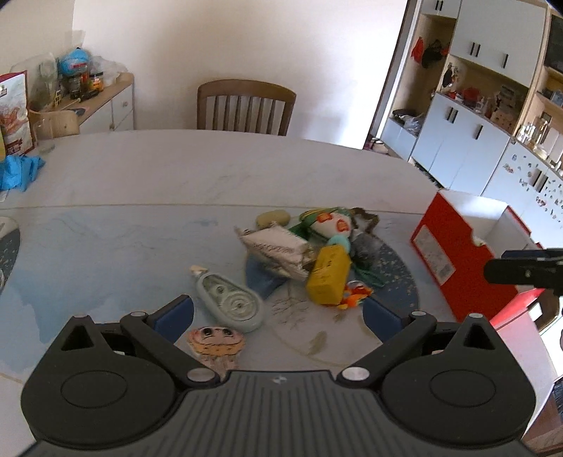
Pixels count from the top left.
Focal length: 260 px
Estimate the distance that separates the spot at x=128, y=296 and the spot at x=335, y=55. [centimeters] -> 131.0
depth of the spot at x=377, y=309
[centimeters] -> 11.5
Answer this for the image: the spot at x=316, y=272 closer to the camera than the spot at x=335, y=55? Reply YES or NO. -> YES
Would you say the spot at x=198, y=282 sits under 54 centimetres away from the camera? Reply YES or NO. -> YES
